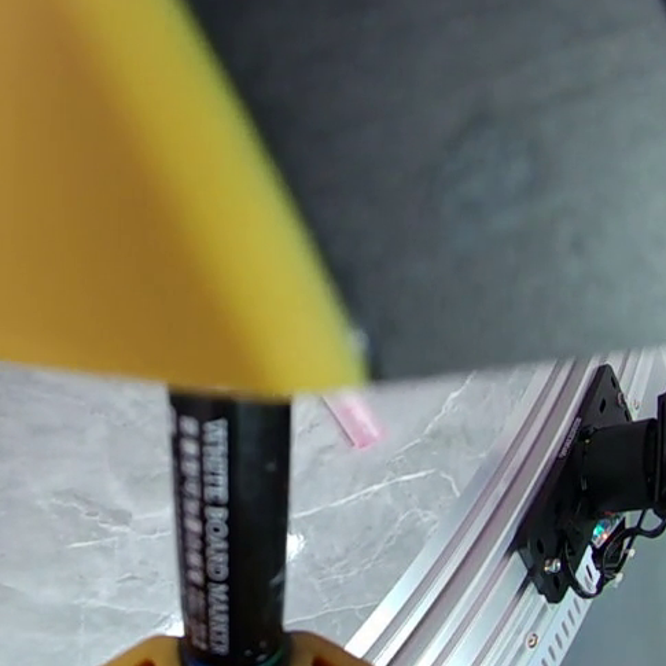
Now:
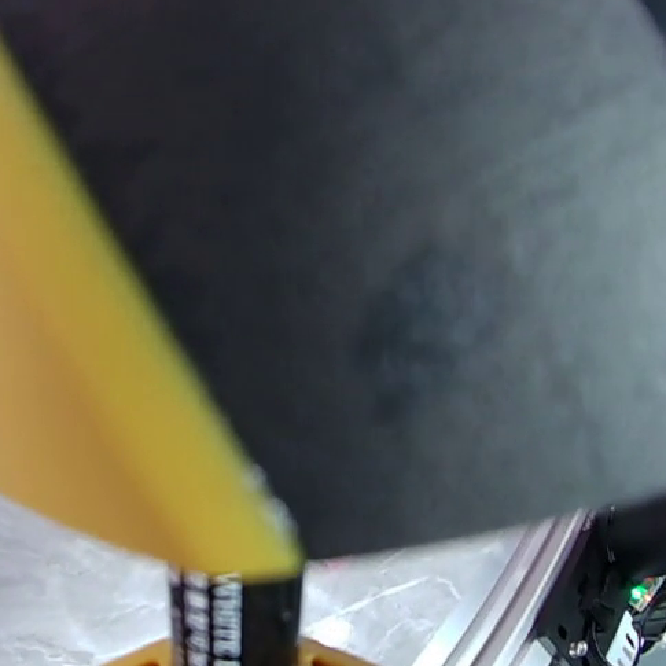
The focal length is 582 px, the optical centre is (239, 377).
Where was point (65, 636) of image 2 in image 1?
[103, 492]
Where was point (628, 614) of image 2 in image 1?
[589, 547]
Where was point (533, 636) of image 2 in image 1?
[512, 549]
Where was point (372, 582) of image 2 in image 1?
[389, 467]
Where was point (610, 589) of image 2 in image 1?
[580, 516]
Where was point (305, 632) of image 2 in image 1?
[330, 507]
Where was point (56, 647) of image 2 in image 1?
[94, 504]
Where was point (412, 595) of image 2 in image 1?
[421, 484]
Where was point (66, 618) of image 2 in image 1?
[106, 472]
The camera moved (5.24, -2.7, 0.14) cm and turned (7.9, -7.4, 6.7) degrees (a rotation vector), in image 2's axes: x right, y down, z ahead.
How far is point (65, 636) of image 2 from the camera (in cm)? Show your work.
Same point in image 1: (103, 492)
Lens distortion: too large to triangulate
Depth by eye ≈ 20.5 cm
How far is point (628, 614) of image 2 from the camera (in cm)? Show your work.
Same point in image 1: (589, 547)
Lens distortion: too large to triangulate
Depth by eye ≈ 29.4 cm
